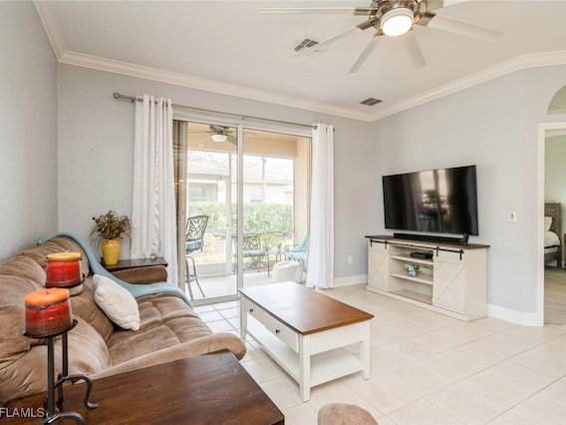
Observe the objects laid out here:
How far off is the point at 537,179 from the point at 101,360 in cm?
405

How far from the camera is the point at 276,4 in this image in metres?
2.42

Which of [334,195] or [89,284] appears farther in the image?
[334,195]

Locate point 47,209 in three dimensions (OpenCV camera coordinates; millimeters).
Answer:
(-2088, -31, 2779)

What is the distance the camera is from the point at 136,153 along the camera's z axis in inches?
138

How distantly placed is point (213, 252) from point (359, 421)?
370cm

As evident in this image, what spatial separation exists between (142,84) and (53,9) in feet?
3.68

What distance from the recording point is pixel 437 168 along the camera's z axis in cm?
408

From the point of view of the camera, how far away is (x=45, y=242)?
7.25 ft

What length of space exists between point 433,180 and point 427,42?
173 cm

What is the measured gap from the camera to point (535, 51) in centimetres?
298

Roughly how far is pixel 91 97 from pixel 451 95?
431cm

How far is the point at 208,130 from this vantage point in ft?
13.6

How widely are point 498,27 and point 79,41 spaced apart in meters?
3.87

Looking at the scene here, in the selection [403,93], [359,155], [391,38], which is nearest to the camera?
[391,38]

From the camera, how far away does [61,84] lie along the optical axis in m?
3.23

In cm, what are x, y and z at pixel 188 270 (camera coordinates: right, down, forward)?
(-123, 76, 403)

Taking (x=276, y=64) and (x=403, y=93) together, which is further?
(x=403, y=93)

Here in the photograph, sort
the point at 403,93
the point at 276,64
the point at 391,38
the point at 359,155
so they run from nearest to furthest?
the point at 391,38 → the point at 276,64 → the point at 403,93 → the point at 359,155

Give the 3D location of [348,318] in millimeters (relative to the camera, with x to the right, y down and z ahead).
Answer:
(461, 745, 2112)

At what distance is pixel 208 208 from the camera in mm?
4154

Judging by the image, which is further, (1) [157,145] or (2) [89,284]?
(1) [157,145]

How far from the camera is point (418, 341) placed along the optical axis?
9.18ft
